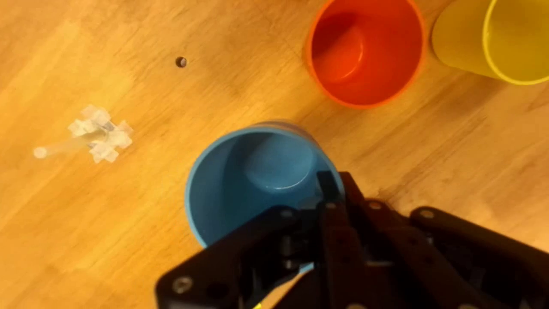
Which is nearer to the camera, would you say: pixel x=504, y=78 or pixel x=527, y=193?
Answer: pixel x=504, y=78
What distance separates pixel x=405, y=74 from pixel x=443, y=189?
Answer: 178 millimeters
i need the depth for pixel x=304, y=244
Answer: 123 millimeters
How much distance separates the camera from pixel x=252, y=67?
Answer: 286 millimeters
